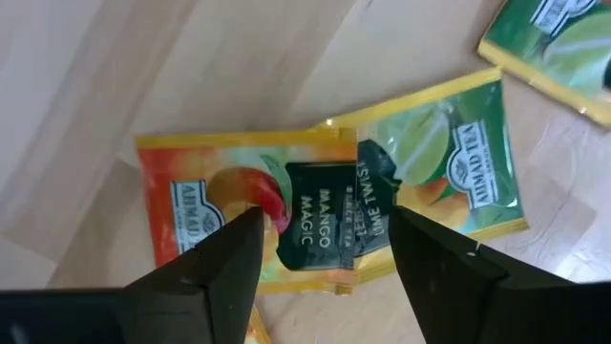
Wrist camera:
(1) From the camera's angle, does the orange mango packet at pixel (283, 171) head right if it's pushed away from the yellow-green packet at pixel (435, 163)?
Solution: no
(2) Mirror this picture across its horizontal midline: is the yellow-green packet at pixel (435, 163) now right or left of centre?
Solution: right
